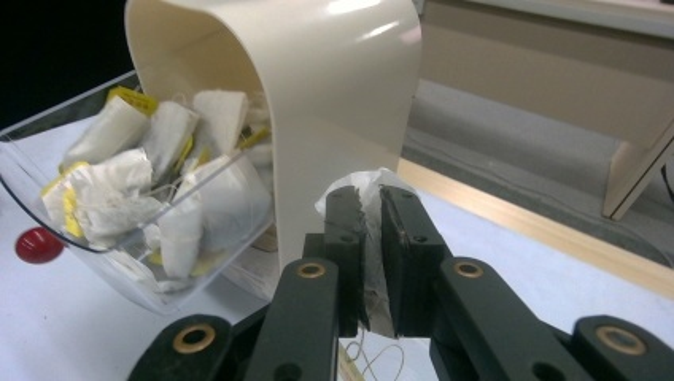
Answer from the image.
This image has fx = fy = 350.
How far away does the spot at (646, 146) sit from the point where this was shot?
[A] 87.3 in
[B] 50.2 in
B

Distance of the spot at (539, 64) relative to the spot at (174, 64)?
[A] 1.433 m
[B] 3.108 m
A

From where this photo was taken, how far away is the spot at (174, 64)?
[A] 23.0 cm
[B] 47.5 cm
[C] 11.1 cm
A

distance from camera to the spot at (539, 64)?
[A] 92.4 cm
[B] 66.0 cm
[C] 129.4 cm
C

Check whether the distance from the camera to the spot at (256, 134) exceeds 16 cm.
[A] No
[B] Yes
B

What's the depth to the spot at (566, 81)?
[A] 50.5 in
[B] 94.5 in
A

